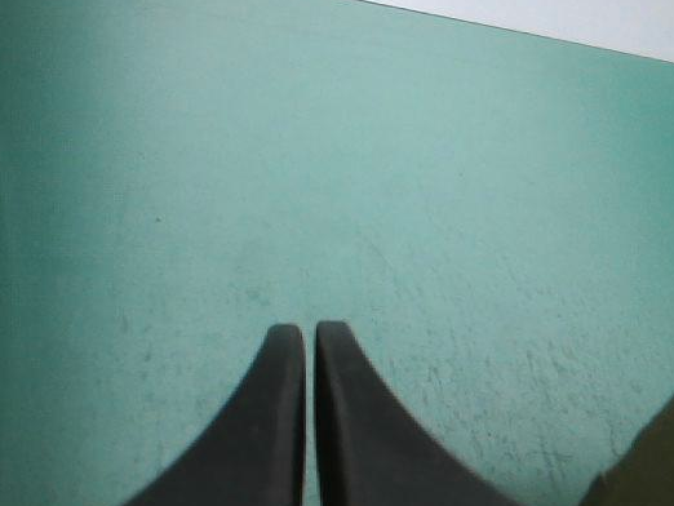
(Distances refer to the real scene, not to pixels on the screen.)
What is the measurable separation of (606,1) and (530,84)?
15.5cm

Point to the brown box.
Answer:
(672, 467)

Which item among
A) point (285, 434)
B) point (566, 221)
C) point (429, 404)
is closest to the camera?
point (285, 434)

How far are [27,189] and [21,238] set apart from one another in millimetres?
34

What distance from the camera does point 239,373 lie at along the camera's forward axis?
1.168ft

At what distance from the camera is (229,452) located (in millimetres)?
77

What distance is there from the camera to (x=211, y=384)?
34.7cm

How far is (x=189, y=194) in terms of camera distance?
15.89 inches

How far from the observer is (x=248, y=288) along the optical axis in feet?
1.262

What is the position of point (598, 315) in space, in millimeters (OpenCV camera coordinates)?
(187, 44, 478)

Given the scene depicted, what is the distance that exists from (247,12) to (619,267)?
1.181 ft

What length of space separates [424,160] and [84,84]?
0.255 m

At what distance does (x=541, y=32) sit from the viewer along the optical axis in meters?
0.676

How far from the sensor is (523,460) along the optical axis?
1.295 ft

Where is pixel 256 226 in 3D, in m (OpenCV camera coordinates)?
(-0.052, -0.017, 0.410)

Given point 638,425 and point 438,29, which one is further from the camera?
point 438,29

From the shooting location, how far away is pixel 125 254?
366 mm

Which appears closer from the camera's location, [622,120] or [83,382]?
[83,382]
